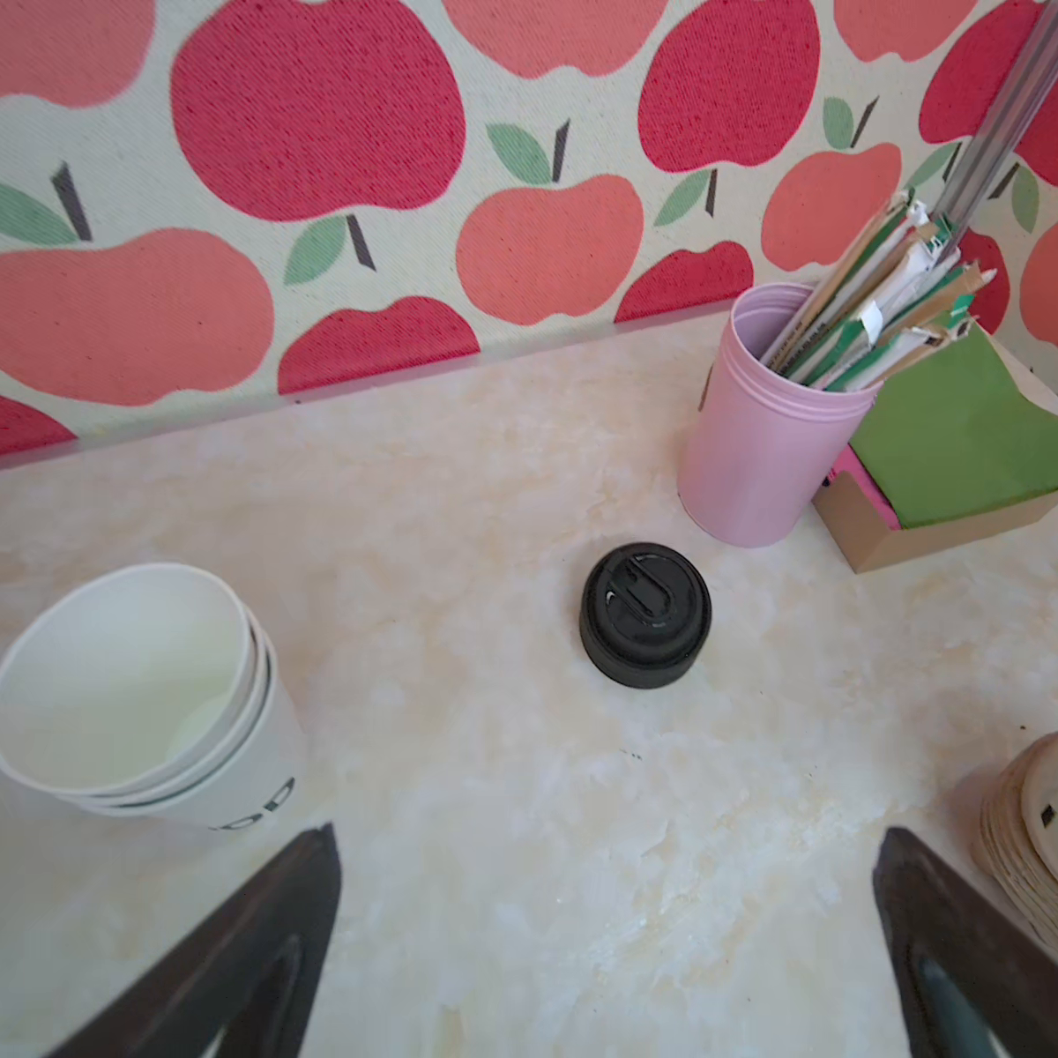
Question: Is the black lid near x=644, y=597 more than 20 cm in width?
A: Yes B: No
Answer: B

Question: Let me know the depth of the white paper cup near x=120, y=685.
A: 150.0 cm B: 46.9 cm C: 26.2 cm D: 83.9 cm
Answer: C

